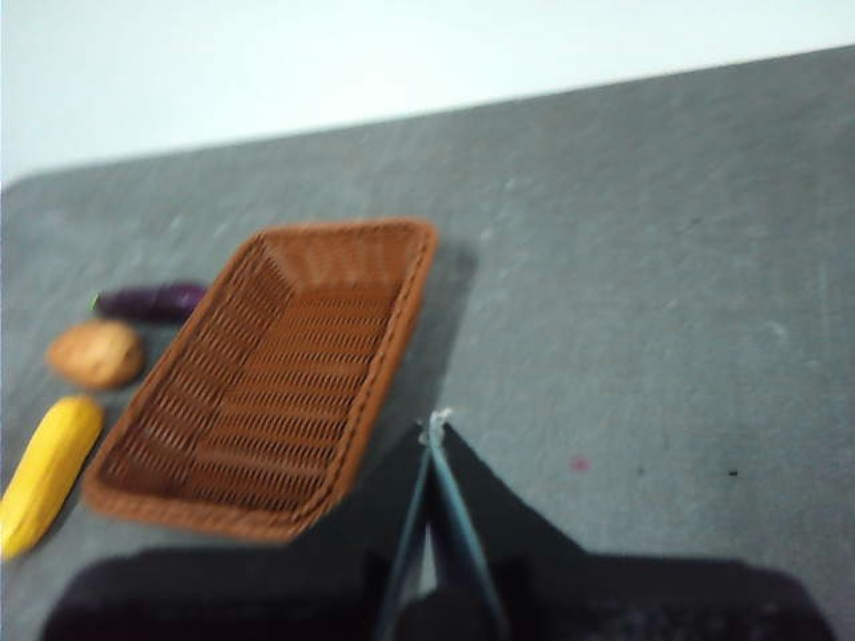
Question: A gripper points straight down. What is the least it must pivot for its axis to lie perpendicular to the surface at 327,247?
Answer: approximately 79 deg

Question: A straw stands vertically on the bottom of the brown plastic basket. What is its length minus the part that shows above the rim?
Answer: approximately 5.6 centimeters

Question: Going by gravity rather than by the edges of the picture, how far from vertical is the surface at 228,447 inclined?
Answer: approximately 89 deg

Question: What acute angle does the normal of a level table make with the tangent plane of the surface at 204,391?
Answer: approximately 19 deg

